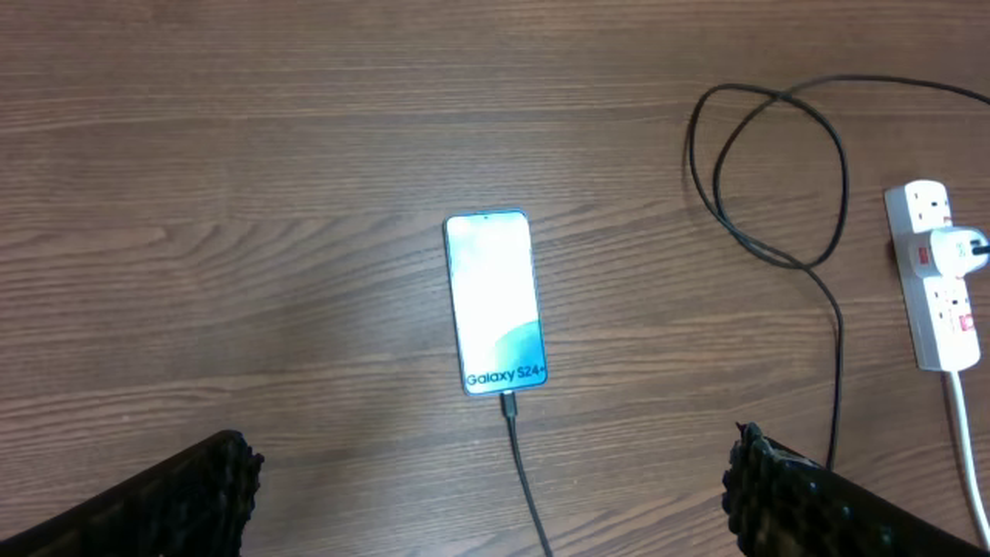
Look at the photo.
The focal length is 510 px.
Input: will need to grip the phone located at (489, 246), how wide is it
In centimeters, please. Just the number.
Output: 7.5
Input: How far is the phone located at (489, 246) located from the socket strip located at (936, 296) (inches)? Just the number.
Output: 19.2
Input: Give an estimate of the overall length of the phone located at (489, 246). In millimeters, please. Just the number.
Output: 157
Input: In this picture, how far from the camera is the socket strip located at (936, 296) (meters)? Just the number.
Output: 0.534
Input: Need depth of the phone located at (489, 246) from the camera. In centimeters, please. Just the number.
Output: 44.7
